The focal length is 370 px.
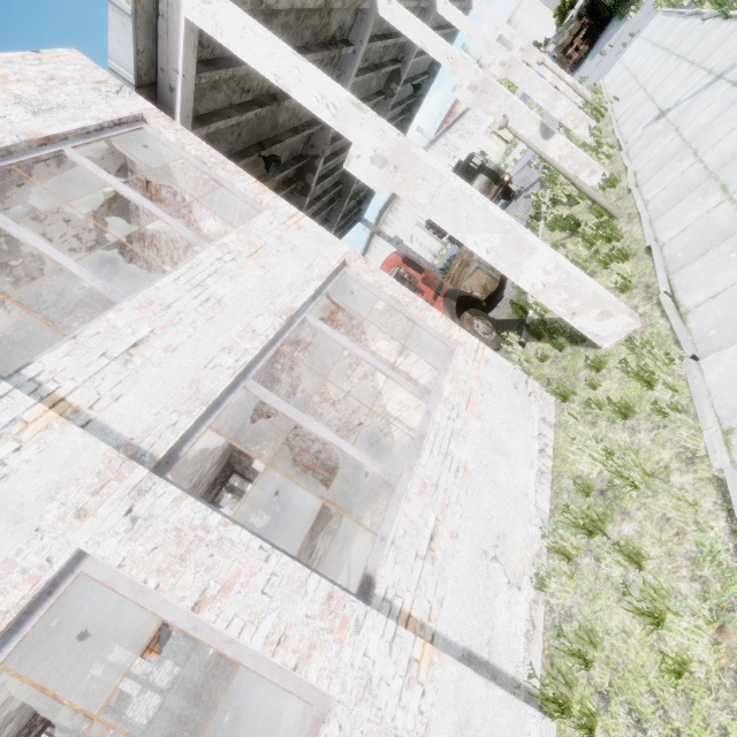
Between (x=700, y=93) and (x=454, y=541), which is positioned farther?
(x=700, y=93)

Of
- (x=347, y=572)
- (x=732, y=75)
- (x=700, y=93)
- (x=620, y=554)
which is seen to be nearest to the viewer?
(x=620, y=554)

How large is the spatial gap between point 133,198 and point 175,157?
4.76 ft

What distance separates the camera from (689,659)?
2.67 m

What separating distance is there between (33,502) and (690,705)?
4.69 metres

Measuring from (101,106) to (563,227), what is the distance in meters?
10.0

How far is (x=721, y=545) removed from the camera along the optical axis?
2.95 meters

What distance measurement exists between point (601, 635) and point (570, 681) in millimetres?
481

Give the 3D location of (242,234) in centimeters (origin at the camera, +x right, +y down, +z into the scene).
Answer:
(-167, -178, 488)

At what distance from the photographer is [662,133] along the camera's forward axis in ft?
28.8

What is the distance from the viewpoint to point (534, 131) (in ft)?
32.6

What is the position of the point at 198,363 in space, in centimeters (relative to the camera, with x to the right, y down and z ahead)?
(-170, -5, 369)

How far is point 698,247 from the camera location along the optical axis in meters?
5.29

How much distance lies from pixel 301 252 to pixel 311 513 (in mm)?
9042

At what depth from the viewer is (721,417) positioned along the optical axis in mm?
3480

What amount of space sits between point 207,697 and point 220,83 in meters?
13.8

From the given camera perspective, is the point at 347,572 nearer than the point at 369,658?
No

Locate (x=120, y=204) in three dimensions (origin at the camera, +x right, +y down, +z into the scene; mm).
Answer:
(-4283, -2832, 6359)

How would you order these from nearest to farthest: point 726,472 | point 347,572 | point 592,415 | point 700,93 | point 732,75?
point 726,472
point 592,415
point 347,572
point 732,75
point 700,93

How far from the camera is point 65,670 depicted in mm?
8523

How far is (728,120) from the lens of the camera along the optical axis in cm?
658

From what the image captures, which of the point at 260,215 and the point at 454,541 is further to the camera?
the point at 260,215

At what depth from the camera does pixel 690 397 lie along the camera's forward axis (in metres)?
3.96
